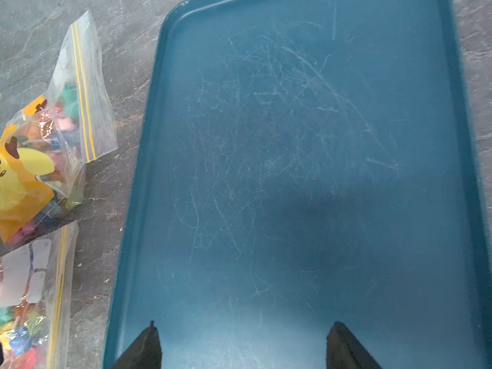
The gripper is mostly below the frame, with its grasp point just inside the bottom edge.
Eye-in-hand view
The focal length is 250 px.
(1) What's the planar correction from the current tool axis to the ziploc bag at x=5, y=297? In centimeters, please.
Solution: left 24.6 cm, down 11.2 cm
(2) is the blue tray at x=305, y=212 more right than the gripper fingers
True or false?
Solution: true
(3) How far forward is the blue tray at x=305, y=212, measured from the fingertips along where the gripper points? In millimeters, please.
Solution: ~114 mm
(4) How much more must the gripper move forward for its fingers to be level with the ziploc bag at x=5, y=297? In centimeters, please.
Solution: ~13.0 cm
